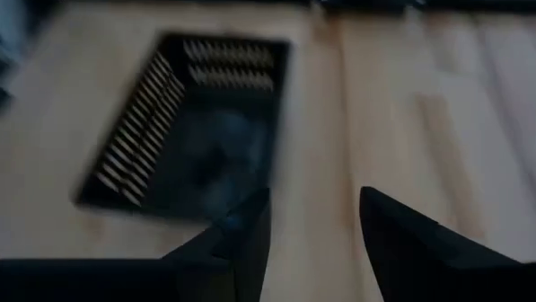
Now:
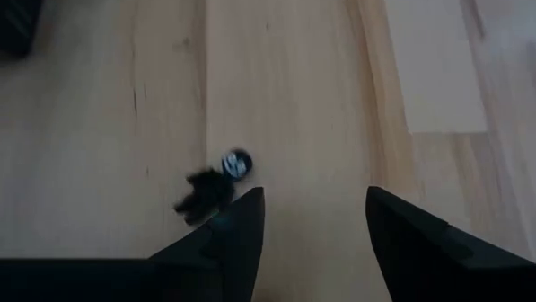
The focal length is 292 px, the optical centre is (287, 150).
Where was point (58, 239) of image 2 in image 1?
out of view
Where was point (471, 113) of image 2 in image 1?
out of view
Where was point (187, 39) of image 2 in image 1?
[345, 212]
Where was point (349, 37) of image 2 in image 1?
[453, 215]
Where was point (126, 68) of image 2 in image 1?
[308, 230]
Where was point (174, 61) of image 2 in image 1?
[338, 227]
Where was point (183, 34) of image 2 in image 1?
[342, 208]
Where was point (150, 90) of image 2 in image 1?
[324, 247]
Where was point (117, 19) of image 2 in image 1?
[301, 195]
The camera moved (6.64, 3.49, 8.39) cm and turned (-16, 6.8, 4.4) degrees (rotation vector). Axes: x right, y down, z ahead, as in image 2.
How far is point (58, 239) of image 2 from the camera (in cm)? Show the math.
Match in image 1: out of view, so can't triangulate
Depth by eye: about 11.2 cm
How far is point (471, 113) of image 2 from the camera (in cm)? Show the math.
Match in image 1: out of view, so can't triangulate
Depth by eye: about 14.4 cm
